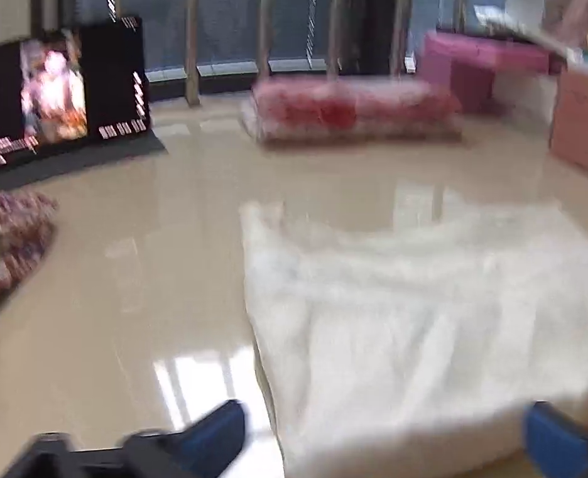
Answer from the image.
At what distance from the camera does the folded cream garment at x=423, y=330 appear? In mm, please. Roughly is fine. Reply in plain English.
I'd say 215 mm.
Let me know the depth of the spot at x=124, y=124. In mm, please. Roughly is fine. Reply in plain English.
Around 649 mm.
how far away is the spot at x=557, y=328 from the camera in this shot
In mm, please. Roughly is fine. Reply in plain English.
I'd estimate 220 mm.
